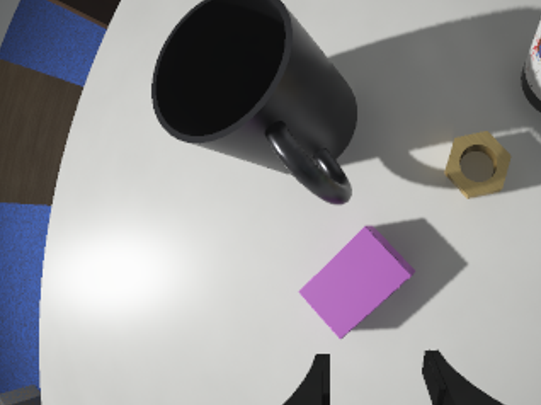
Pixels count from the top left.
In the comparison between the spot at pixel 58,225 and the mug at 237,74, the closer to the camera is the mug at 237,74.
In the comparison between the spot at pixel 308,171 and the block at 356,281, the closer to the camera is the spot at pixel 308,171.
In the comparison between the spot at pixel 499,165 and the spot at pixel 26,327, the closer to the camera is the spot at pixel 499,165.
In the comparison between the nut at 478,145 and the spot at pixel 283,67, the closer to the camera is the spot at pixel 283,67.
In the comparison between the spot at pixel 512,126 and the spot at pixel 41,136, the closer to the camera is the spot at pixel 512,126.
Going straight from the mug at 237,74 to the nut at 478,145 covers 15 centimetres.
